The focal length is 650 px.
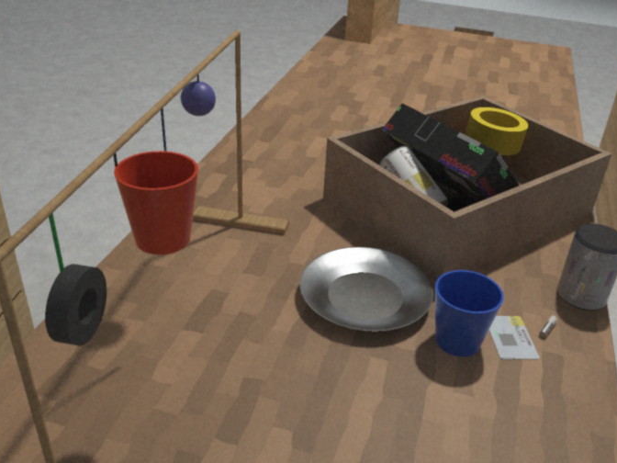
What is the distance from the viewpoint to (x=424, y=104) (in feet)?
5.147

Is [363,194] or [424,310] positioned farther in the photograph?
[363,194]

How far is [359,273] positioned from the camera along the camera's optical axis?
38.70 inches

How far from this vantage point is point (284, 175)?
1238 mm

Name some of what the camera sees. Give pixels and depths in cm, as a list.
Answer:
- box (451, 156): 102.8 cm
- card (512, 338): 87.9 cm
- plate (366, 288): 95.2 cm

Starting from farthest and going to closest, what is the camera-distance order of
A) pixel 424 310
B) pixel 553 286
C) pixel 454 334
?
pixel 553 286 → pixel 424 310 → pixel 454 334

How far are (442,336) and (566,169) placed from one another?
1.327ft

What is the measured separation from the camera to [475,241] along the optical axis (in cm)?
97.3

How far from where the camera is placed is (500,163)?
1003 millimetres

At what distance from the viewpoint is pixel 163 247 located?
24.71 inches

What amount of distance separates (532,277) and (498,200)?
0.143 metres

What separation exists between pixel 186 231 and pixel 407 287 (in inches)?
16.61

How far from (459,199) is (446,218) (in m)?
0.262

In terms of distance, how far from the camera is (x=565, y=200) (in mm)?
1088

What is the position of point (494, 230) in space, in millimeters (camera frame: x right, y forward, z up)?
(289, 992, 2)

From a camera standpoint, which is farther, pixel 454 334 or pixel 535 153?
pixel 535 153

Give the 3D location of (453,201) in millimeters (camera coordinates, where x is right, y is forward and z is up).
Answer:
(262, 1162, 54)

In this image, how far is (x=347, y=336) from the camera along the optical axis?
87.1 cm
